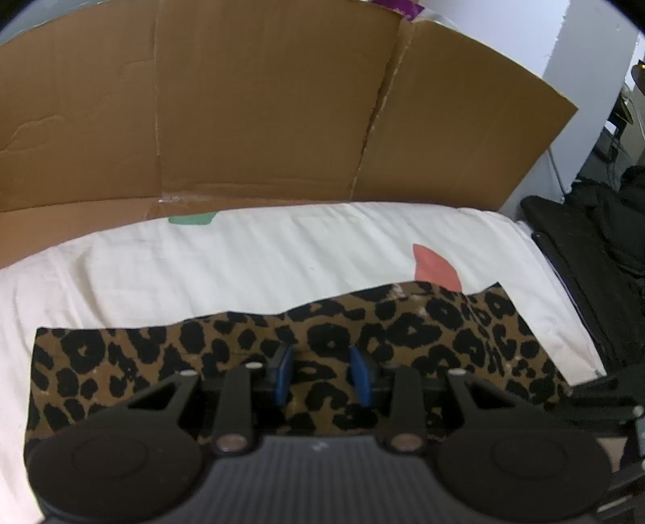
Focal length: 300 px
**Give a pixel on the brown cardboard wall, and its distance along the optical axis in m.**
<262, 113>, 0.22 meters

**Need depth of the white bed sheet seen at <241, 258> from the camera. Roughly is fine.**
0.21 meters.

